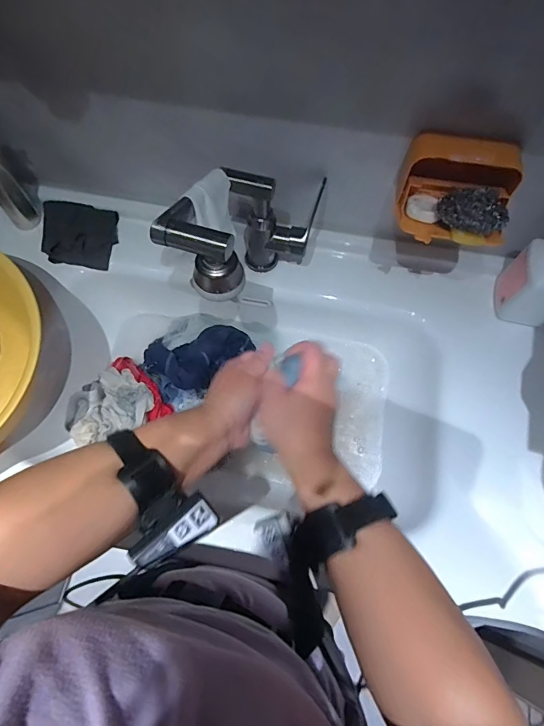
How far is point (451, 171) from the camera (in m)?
0.445
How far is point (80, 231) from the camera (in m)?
0.642
